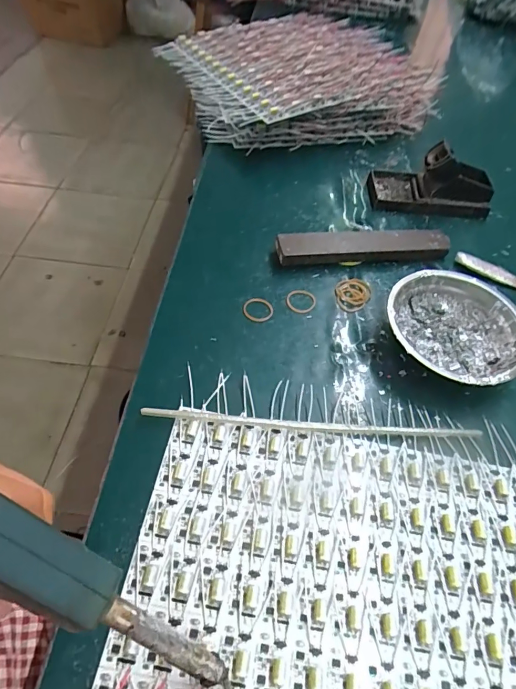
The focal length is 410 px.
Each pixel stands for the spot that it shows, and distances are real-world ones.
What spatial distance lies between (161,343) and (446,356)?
270mm

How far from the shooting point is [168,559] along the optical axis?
0.912 ft

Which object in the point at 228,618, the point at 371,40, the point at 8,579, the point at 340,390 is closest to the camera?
the point at 8,579

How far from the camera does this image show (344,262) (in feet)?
1.50

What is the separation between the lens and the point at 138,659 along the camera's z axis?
24.6cm

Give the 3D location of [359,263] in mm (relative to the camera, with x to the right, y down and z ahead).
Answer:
(114, -91, 458)

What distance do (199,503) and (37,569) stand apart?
0.464 feet

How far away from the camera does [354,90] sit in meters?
0.56

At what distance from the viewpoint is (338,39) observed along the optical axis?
661mm

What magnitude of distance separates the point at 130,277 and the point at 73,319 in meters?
0.29

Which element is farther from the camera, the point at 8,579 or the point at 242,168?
the point at 242,168

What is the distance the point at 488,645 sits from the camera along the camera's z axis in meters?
0.26

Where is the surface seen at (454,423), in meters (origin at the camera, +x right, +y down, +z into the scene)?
(0.167, 0.067, 0.347)

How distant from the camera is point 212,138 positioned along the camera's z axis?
1.861 ft

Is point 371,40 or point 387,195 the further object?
point 371,40

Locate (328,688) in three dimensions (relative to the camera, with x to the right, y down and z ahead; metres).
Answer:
(0.042, 0.207, 0.245)

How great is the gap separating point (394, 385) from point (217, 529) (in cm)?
19.8

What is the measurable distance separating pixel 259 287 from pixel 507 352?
243mm

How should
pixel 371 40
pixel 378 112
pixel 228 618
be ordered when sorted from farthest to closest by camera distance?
pixel 371 40 > pixel 378 112 > pixel 228 618

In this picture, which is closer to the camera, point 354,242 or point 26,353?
point 354,242

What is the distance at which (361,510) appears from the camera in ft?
0.99

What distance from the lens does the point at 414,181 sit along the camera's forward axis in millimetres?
551

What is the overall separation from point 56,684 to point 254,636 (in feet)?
0.39
